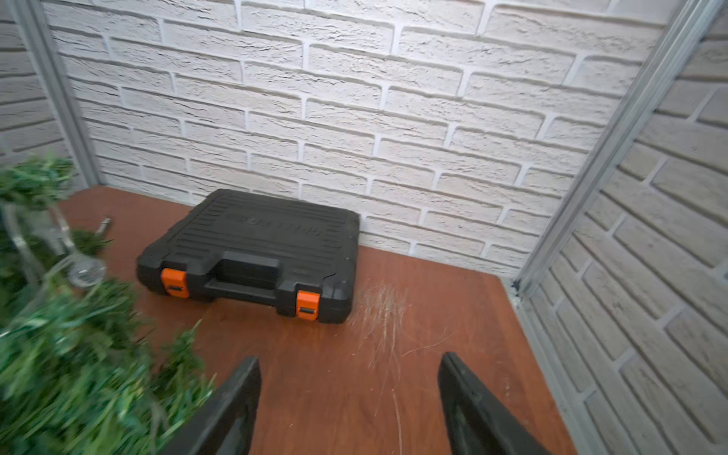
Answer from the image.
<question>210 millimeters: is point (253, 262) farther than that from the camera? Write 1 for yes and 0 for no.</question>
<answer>1</answer>
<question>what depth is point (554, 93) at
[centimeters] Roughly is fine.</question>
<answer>It's about 46 centimeters away.</answer>
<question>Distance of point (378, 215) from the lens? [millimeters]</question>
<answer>That's 629 millimeters.</answer>
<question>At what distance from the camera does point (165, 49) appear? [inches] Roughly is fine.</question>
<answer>About 22 inches from the camera.</answer>
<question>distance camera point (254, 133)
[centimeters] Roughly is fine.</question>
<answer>Point (254, 133) sits about 59 centimeters away.</answer>
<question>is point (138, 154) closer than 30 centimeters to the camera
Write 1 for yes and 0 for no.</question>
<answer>0</answer>
